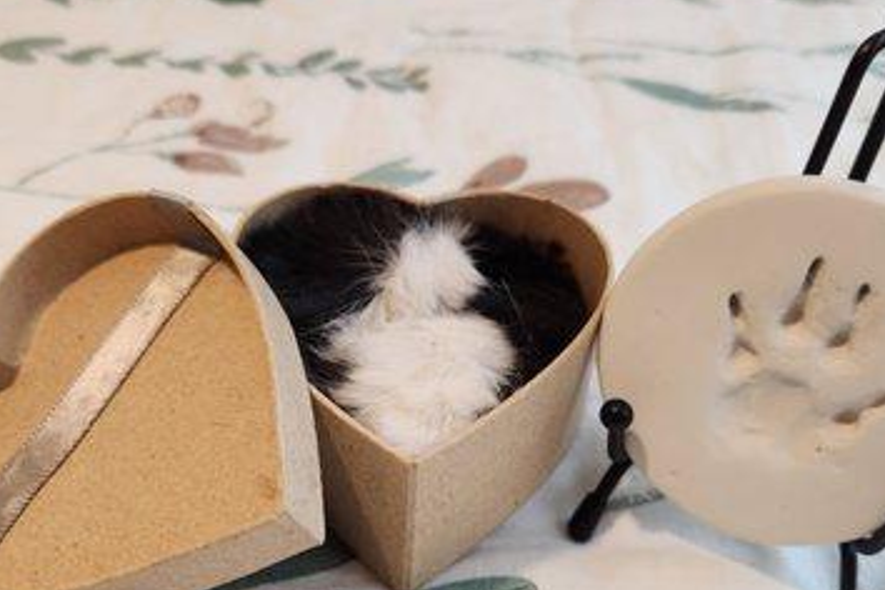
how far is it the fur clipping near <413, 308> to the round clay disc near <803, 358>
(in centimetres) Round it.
I get 8 cm.

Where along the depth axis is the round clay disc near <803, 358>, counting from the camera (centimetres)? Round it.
The depth is 27 cm.

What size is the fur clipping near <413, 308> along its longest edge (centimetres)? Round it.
Best guess, 7 cm.

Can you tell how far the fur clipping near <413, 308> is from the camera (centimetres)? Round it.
The camera is 30 cm from the fur clipping near <413, 308>.

